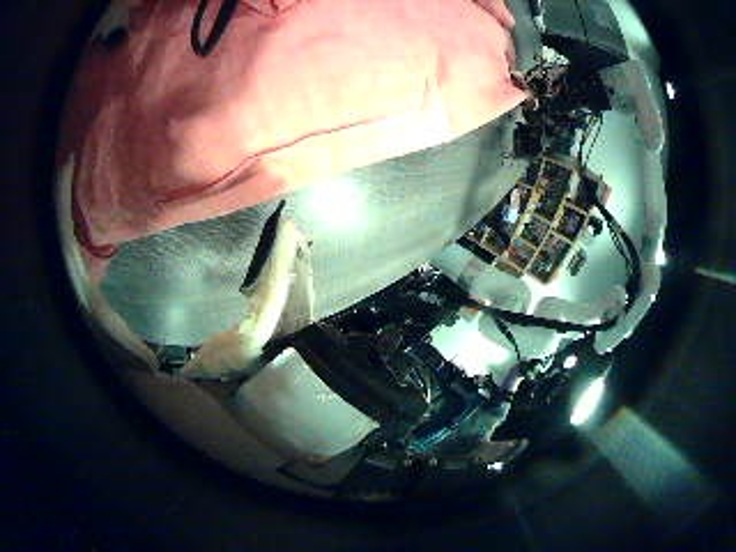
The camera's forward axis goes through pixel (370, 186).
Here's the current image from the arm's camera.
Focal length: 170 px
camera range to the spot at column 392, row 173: 169 millimeters
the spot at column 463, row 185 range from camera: 270 millimeters
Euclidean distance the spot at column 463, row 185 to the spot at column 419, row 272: 357 millimeters
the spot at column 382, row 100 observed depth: 114 millimeters
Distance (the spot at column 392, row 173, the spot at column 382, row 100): 74 millimeters
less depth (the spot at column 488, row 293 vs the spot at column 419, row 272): The spot at column 488, row 293
